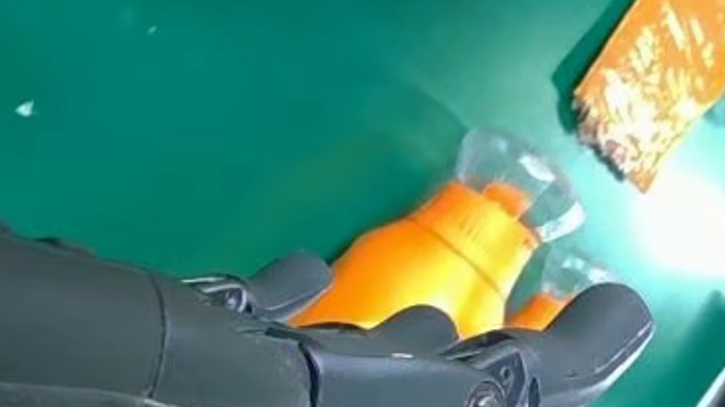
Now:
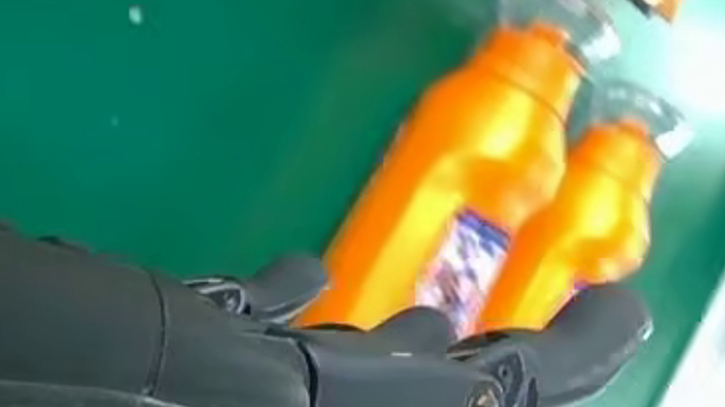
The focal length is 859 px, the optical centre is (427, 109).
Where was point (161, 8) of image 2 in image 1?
[73, 109]
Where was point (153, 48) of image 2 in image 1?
[42, 149]
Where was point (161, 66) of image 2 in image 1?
[48, 171]
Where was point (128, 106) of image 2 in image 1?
out of view
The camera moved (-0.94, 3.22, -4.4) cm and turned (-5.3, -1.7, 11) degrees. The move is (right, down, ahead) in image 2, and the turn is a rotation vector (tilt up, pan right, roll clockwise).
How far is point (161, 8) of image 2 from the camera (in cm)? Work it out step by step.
In image 1: (73, 109)
Lens distortion: small
Corrected for the turn = (73, 109) rotated by (5.3, 1.7, -11) degrees = (101, 95)
Disparity in y = 95 - 8 = 87 px
Pixels from centre = 95 - 109 = -14 px
Depth = (focal length × move down - pixels from centre × move ahead) / disparity = (859 × 3.22 - (-14) × (-4.4)) / 87 = (2765.98 - 61.6) / 87 = 2704.38 / 87 = 31.1 cm
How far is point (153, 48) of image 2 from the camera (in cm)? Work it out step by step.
In image 1: (42, 149)
Lens distortion: small
Corrected for the turn = (42, 149) rotated by (5.3, 1.7, -11) degrees = (80, 139)
Disparity in y = 139 - 48 = 91 px
Pixels from centre = 139 - 109 = 30 px
Depth = (focal length × move down - pixels from centre × move ahead) / disparity = (859 × 3.22 - 30 × (-4.4)) / 91 = (2765.98 - (-132)) / 91 = 2897.98 / 91 = 31.8 cm
